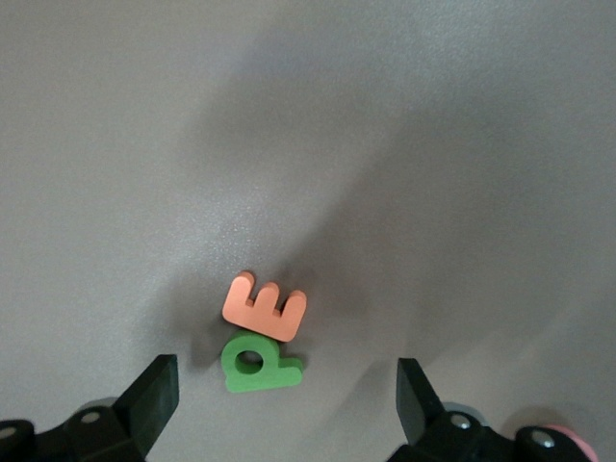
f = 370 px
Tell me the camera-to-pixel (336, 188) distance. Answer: approx. 15.3 centimetres
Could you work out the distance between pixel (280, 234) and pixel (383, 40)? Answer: approx. 8.7 centimetres
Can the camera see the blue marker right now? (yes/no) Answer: no
